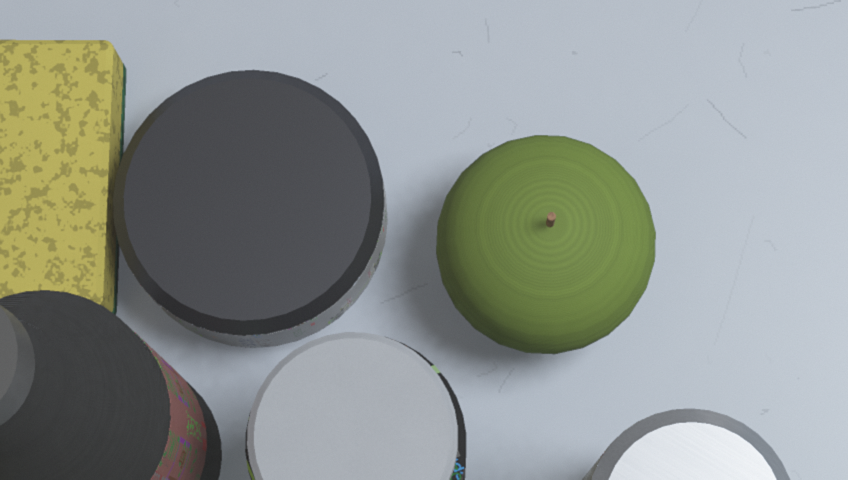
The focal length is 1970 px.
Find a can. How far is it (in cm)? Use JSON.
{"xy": [251, 208], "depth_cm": 61.1}
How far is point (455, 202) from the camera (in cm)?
59.8
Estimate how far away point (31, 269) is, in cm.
61.5
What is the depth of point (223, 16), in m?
0.660
